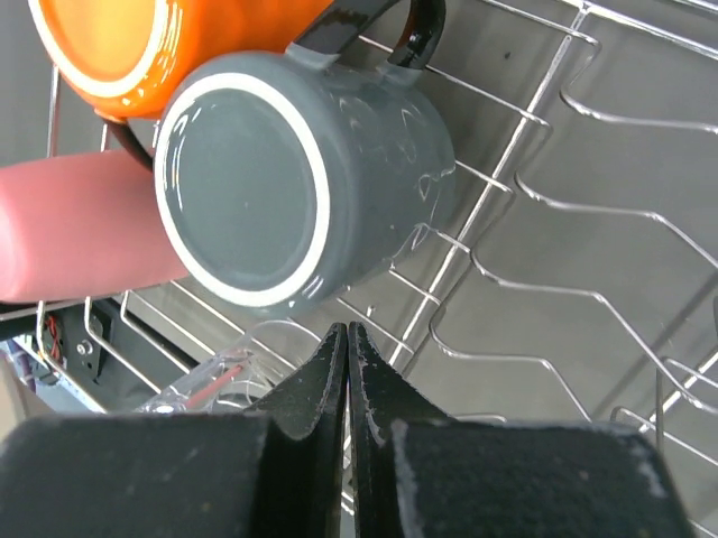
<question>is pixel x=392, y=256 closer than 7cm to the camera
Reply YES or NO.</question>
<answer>NO</answer>
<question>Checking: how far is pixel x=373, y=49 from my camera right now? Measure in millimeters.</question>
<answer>It's about 216mm away.</answer>
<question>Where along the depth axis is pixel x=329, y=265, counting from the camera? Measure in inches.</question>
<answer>Pixel x=329, y=265 sits about 5.0in away.</answer>
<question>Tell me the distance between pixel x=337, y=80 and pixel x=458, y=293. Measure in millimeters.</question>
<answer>approx 137mm</answer>
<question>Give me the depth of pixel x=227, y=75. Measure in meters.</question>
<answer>It's 0.124m away.</answer>
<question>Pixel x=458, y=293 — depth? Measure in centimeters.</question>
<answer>That's 23.3cm.</answer>
